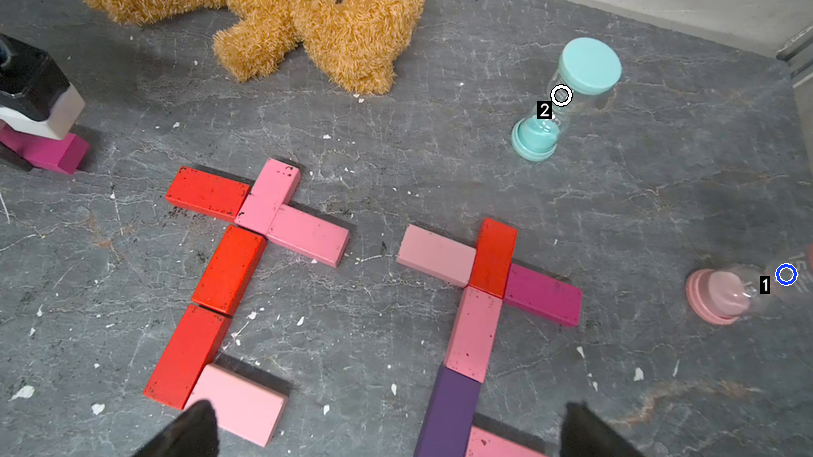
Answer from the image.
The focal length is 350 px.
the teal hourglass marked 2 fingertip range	260 millimetres
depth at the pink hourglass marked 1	233 millimetres
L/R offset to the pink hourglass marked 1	right 261 millimetres
